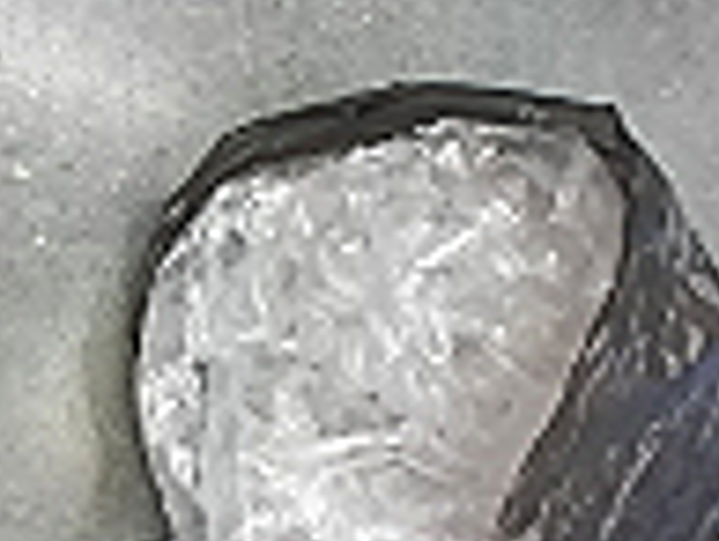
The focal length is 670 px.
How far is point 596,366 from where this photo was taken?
0.250m

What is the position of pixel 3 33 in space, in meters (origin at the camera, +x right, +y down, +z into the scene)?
(-0.197, -0.132, 0.350)

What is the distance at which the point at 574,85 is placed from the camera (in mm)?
609

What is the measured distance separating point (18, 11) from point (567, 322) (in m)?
0.328

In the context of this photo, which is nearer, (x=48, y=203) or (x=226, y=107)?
(x=48, y=203)

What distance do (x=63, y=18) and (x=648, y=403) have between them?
1.164 feet

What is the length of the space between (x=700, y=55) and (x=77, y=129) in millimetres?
620

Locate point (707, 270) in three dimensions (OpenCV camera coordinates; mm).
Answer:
(135, 0, 284)

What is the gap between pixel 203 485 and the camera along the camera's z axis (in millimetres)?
294

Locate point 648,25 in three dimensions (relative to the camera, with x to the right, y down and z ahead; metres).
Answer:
(0.269, -0.231, 0.672)

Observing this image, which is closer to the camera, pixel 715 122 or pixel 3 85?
pixel 3 85

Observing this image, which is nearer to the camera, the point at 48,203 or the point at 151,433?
the point at 151,433

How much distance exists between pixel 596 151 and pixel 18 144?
0.290 m

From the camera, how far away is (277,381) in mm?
291

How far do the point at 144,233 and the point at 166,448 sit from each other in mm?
138

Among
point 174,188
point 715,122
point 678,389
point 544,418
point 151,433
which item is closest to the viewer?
point 544,418

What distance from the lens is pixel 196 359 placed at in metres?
0.316

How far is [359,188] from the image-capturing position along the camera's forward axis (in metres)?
0.276

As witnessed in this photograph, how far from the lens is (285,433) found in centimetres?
28.0

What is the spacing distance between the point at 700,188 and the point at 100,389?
2.005 ft

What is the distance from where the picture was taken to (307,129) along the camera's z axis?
31.1 centimetres

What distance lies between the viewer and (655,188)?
0.264 metres

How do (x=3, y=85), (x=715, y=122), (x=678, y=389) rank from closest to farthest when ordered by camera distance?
(x=678, y=389) < (x=3, y=85) < (x=715, y=122)
